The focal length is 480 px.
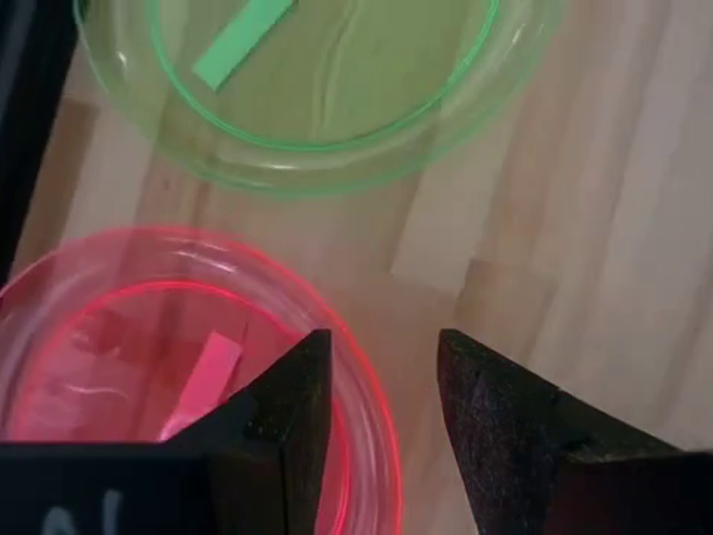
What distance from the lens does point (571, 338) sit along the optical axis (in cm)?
14.2

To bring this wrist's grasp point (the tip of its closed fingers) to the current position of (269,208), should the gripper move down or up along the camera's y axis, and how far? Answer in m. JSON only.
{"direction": "up", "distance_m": 0.039}

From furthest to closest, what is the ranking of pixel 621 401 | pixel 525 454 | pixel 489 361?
pixel 621 401, pixel 489 361, pixel 525 454

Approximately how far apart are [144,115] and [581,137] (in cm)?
13.9

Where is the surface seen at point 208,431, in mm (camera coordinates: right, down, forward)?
(-19, 21, 62)

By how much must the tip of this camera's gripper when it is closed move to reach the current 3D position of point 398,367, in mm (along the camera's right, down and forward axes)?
(4, 11, 38)

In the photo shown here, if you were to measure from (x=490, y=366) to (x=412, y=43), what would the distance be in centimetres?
10.9

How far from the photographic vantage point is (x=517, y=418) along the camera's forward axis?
68 mm

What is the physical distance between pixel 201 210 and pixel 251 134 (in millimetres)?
30

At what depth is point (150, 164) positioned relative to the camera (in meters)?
0.159

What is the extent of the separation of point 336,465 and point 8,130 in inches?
6.10

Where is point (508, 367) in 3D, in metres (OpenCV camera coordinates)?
(0.027, 0.018, 0.084)

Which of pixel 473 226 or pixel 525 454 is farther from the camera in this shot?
pixel 473 226

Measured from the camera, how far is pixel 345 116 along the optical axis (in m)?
0.152

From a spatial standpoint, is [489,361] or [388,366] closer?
[489,361]

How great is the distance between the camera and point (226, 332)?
15.3cm

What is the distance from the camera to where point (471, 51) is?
5.84 inches

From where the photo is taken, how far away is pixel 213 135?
0.157 metres

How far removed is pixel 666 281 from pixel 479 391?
9.2 cm

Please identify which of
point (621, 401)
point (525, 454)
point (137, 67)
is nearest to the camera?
point (525, 454)

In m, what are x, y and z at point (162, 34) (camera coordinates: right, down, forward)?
(-0.065, -0.078, 0.160)

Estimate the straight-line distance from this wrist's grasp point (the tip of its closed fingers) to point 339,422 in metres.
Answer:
0.050

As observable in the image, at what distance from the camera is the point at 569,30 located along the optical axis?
14.5 centimetres

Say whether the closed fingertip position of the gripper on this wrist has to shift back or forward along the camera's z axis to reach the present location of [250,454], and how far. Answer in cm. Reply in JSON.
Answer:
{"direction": "back", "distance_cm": 5.4}

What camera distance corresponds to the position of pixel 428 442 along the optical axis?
14.6cm

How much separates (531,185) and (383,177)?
44mm
